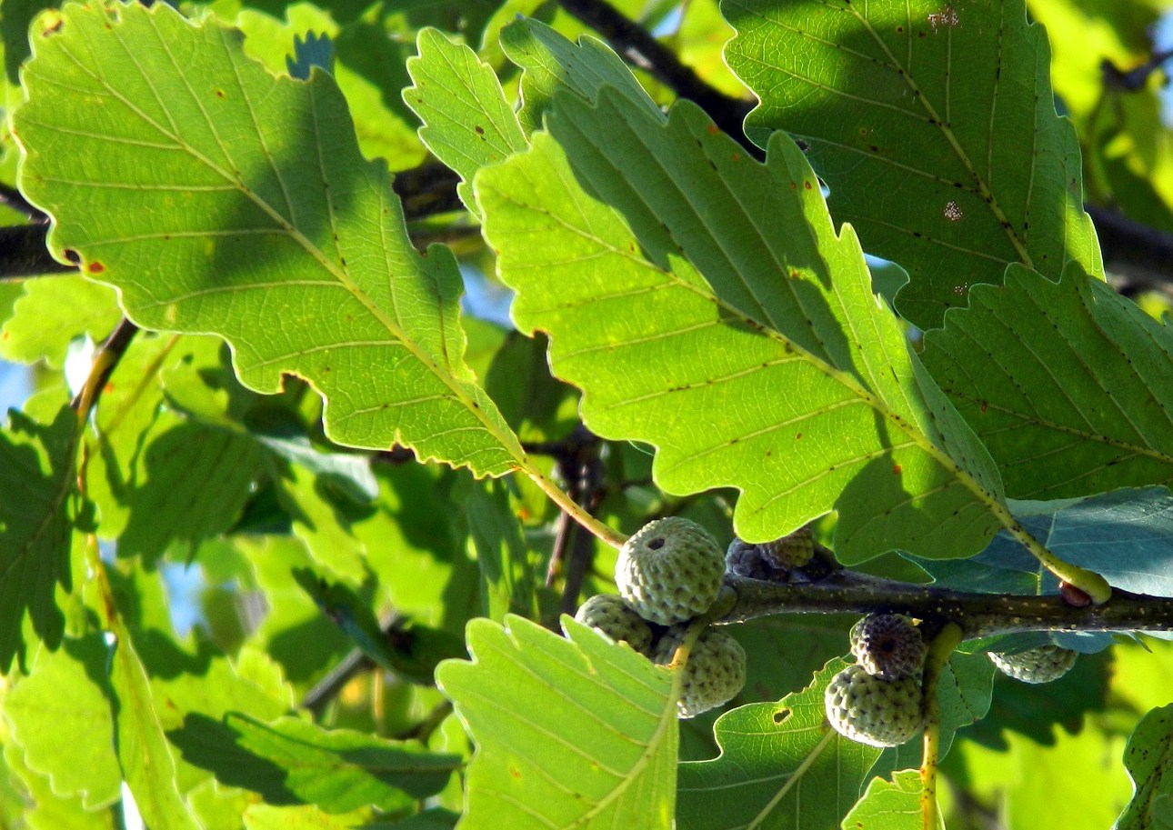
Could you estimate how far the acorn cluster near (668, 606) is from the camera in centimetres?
30.5
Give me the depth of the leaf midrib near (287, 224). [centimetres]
31.8
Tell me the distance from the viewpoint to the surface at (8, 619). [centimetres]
42.9
